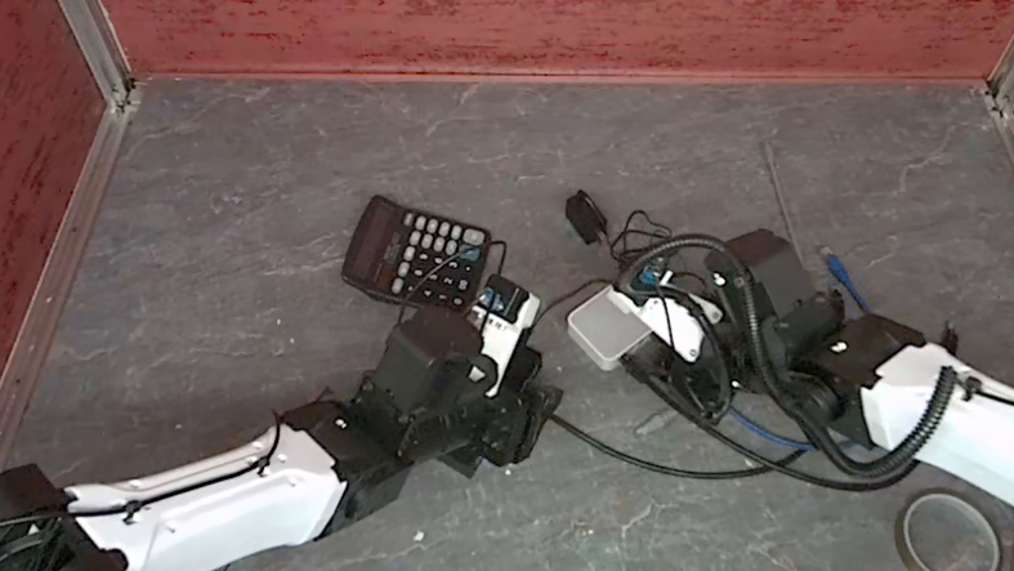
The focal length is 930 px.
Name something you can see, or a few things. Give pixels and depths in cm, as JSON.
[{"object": "black power adapter", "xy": [583, 213], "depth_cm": 106.2}, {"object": "black desk calculator", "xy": [398, 251], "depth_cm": 103.7}, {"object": "brown tape roll", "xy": [951, 543], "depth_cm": 86.2}]
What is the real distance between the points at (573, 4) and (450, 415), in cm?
61.0
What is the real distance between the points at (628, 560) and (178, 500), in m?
0.479
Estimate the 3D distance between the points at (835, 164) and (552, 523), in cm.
57.1
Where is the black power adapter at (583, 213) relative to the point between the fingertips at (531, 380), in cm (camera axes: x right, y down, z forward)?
6.0, -14.7, 19.3
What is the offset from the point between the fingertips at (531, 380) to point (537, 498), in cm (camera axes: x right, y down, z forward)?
0.6, 11.7, 2.2
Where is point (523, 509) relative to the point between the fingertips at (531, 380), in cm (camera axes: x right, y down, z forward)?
-0.7, 12.4, 1.0
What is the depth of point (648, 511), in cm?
88.1
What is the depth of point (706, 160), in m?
1.159
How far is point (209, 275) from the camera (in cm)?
104.8
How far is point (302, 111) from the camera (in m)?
1.208
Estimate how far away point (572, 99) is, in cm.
123.4
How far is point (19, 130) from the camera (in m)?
1.055
